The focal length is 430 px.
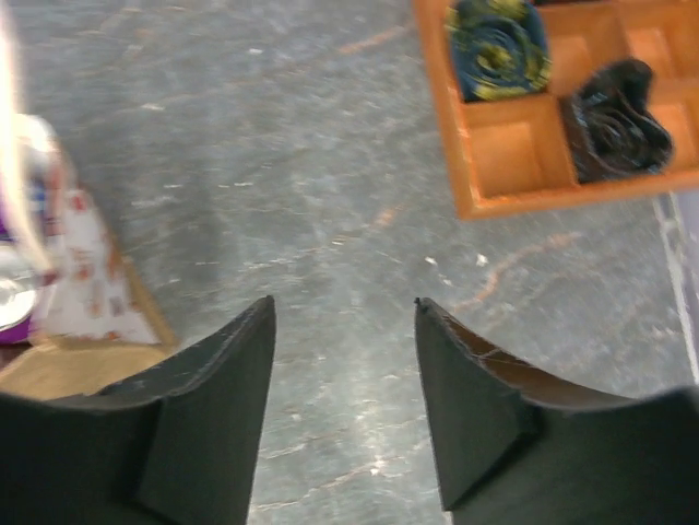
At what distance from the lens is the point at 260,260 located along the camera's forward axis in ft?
1.22

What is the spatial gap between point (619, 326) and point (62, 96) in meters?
0.55

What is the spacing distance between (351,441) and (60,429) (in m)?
0.34

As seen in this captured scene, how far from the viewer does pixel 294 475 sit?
347 millimetres

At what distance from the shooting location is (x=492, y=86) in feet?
1.16

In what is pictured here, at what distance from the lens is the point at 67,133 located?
14.72 inches

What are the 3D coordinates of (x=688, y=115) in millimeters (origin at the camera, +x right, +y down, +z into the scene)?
(332, -145, 413)

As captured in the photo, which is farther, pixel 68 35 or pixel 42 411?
pixel 68 35

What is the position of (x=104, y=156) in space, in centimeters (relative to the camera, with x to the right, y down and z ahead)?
(-21.6, -9.4, 37.3)

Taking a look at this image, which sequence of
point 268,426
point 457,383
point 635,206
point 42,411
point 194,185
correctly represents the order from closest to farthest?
point 42,411
point 457,383
point 268,426
point 194,185
point 635,206

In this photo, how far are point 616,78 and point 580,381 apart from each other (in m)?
0.26

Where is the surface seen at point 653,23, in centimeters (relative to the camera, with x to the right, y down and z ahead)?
(30.0, -23.6, 41.6)

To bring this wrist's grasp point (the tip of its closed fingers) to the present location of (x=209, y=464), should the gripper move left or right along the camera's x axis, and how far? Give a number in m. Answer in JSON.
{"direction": "left", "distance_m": 0.024}

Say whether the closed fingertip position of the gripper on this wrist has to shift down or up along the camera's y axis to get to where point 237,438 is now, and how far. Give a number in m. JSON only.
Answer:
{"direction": "down", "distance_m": 0.024}

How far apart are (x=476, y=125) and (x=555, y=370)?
232 millimetres

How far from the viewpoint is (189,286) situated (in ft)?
1.19

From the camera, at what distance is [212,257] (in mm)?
368

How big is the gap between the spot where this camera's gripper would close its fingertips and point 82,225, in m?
0.20

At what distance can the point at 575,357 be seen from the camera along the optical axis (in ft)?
1.25

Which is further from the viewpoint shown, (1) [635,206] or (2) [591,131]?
(1) [635,206]

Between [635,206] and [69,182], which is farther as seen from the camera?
[635,206]

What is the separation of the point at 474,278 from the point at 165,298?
270 mm

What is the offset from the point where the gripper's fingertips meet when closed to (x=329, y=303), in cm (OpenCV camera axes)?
(-1.6, 1.7, 22.0)

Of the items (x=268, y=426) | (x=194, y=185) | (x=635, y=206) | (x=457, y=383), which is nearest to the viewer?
(x=457, y=383)

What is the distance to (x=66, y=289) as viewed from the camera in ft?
0.75

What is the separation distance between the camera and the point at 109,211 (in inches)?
14.43

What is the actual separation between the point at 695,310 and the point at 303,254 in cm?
41.4
